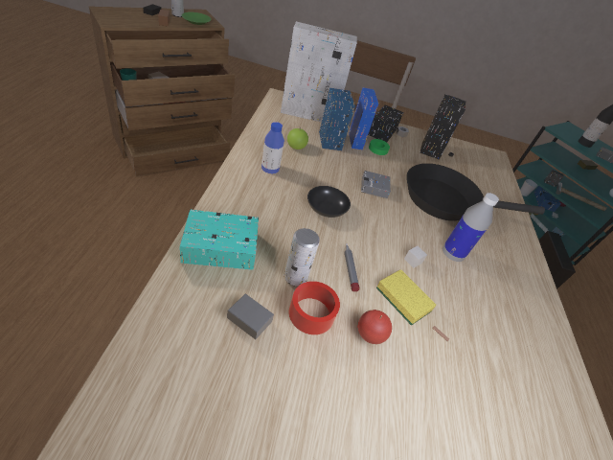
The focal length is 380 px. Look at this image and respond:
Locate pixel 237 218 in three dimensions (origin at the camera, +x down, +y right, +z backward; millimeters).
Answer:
(-27, -158, -867)

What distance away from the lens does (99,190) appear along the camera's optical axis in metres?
2.215

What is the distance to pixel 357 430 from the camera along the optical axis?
0.644 metres

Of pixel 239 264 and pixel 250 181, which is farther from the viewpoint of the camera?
pixel 250 181

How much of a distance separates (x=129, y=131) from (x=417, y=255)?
2.066m

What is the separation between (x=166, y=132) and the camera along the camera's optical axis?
2.572 metres

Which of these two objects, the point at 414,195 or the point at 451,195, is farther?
the point at 451,195

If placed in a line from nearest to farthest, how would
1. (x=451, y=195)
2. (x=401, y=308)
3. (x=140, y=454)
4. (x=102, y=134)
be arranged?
(x=140, y=454) → (x=401, y=308) → (x=451, y=195) → (x=102, y=134)

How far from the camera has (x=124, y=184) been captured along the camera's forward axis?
2288 mm

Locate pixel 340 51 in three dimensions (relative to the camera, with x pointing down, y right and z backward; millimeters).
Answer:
(-556, 106, -1185)

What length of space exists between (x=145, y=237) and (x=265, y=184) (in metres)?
1.247

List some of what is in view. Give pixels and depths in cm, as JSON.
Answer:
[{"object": "block", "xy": [415, 257], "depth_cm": 92.2}, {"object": "box", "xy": [375, 184], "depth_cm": 110.7}]

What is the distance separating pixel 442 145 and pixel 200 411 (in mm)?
1095

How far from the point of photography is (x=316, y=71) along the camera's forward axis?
123.6 centimetres

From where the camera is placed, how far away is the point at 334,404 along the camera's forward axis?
66.7cm

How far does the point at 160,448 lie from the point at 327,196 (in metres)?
0.696

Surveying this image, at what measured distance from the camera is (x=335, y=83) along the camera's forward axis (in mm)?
1257

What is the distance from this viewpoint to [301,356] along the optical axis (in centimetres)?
71.8
